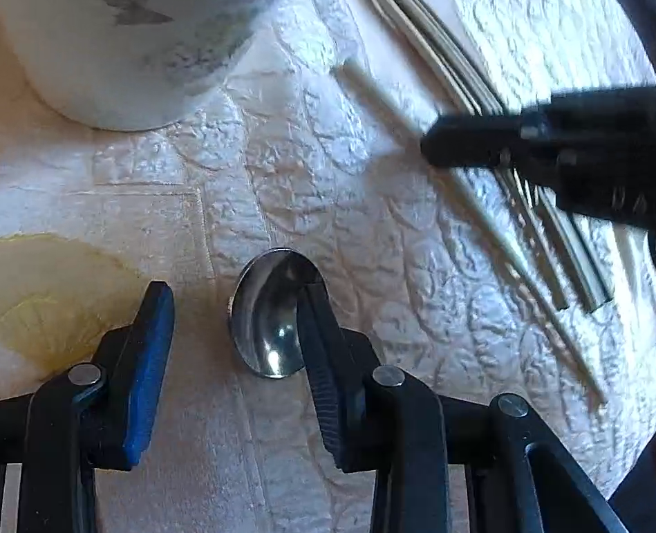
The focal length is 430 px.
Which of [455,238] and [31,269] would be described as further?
[455,238]

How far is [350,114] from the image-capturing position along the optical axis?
6.83 inches

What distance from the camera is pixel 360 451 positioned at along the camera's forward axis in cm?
7.6

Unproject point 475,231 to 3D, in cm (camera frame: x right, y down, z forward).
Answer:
(7.0, -1.4, 19.2)

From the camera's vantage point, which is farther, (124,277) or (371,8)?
(371,8)

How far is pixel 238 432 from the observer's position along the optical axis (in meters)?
0.124

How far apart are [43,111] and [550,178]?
0.186 meters

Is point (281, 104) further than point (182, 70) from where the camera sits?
Yes

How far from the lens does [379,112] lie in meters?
0.182

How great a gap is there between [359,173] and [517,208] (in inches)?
3.98

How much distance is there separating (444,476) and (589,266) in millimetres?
227

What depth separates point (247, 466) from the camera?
0.123 metres

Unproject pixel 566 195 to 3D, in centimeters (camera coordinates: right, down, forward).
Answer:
(8.9, -2.2, 13.9)

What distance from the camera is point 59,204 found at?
0.114 m

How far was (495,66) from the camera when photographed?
24.3 centimetres

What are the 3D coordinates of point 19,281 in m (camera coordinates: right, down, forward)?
(-0.089, 0.008, 0.102)

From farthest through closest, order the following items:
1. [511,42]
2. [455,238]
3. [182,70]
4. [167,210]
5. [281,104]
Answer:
[511,42], [455,238], [281,104], [167,210], [182,70]

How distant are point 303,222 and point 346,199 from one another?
0.070 feet

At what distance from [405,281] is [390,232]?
20mm

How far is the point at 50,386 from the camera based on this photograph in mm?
69

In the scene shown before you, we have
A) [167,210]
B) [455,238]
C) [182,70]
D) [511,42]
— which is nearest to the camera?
[182,70]

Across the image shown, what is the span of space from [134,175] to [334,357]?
3.54 inches

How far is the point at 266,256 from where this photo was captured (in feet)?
0.448
